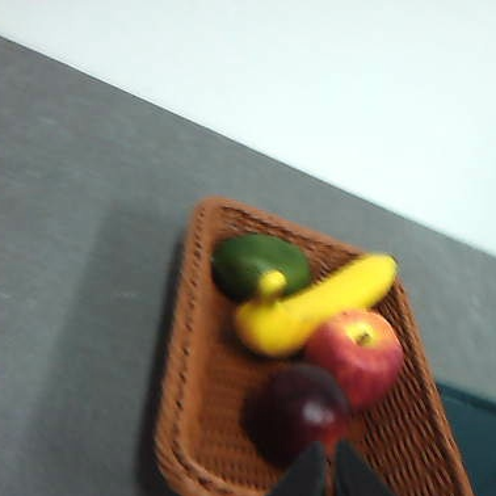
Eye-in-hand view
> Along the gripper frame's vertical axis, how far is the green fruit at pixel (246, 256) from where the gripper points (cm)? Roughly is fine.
Down by 5 cm.
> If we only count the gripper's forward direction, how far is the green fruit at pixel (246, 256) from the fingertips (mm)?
Around 340 mm.
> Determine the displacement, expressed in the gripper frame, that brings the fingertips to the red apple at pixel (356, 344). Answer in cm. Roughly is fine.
Right by 2 cm, down by 9 cm, forward by 27 cm.
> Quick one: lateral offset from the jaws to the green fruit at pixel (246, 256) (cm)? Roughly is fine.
Left by 7 cm.
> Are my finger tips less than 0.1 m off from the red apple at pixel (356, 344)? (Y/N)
N.
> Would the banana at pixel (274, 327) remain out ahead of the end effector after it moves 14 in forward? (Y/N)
N.
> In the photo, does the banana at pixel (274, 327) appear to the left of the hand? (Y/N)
Y.
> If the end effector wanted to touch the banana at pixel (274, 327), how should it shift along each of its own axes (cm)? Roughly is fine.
Left by 4 cm, down by 8 cm, forward by 26 cm.
